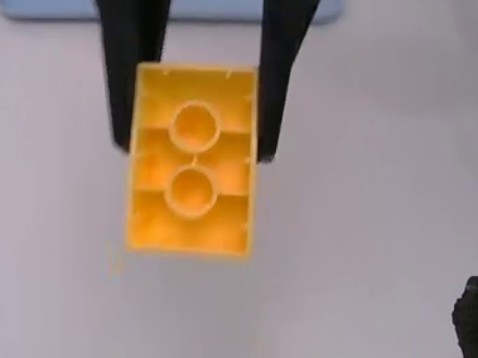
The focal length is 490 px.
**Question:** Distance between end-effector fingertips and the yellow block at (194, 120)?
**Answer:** About 5.0 centimetres.

